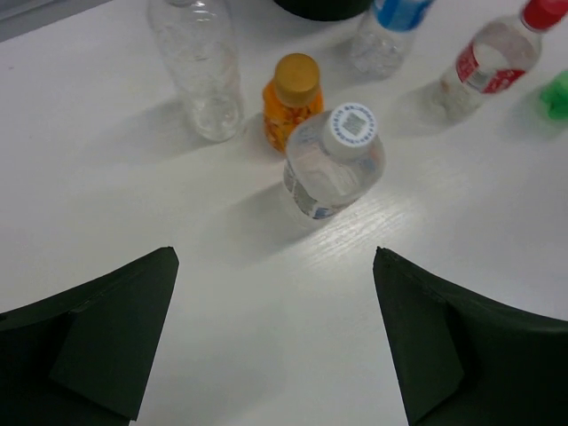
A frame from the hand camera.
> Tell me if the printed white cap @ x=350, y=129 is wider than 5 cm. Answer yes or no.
No
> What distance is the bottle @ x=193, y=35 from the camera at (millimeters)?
About 248 mm
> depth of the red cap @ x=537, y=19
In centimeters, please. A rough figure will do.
About 28 cm
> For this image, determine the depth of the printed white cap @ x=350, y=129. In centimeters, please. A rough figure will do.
About 21 cm
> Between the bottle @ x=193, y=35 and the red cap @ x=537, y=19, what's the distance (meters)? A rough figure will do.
About 0.27 m
